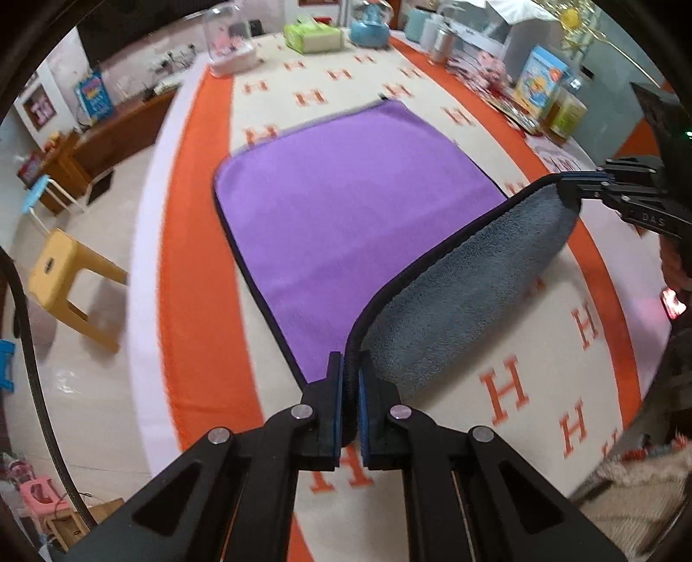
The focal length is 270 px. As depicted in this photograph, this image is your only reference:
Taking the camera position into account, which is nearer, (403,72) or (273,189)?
(273,189)

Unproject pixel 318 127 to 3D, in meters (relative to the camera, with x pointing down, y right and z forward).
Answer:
(-0.204, -0.032, 0.281)

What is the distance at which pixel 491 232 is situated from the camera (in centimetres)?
15.5

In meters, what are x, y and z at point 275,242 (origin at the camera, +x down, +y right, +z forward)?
(-0.043, -0.058, 0.218)

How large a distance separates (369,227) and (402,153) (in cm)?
11.8

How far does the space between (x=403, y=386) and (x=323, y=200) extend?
176 millimetres

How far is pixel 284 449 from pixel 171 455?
0.182 meters

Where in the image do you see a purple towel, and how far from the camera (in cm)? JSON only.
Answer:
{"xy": [346, 207], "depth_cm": 23.5}

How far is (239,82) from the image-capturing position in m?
0.349

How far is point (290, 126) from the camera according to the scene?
28.8cm

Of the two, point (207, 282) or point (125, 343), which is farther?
point (125, 343)

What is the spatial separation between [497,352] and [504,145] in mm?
326

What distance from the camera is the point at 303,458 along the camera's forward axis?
6.2cm

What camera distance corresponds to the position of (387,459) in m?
0.062

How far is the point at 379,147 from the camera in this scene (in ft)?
0.886

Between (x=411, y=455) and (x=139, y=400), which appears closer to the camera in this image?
(x=411, y=455)

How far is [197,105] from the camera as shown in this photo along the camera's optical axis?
32.0 cm

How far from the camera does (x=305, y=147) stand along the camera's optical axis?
0.868ft

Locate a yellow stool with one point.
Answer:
(65, 276)
